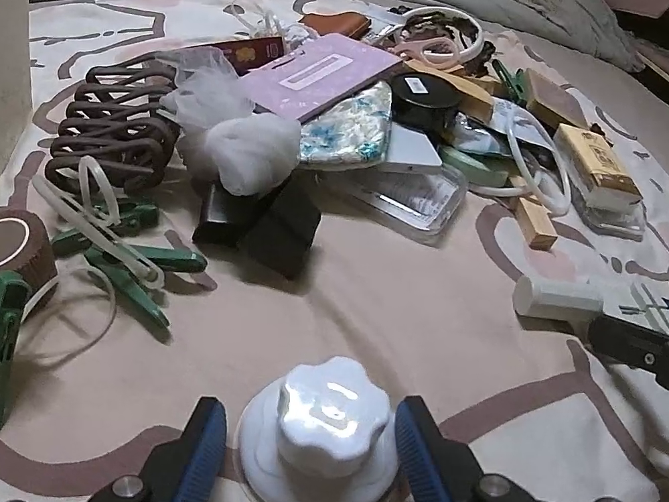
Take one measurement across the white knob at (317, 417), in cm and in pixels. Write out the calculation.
True size ≈ 3.0 cm
Edges: (277, 417), (389, 417)
Size in the image = 389 - 277 = 112 px
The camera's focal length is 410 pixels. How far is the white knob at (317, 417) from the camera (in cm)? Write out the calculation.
Distance = focal length · true size / size in the image = 410 · 3.0 / 112 = 11.0 cm
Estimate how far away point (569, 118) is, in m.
0.274
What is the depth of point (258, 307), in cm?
16.1
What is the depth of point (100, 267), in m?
0.150
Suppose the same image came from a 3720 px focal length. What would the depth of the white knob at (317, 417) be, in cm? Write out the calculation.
Distance = focal length · true size / size in the image = 3720 · 3.0 / 112 = 99.6 cm
